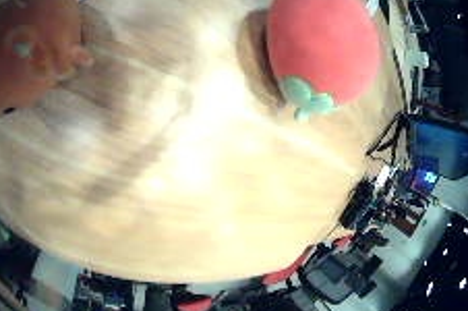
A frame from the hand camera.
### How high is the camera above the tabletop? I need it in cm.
14.6

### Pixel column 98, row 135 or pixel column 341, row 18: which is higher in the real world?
pixel column 341, row 18

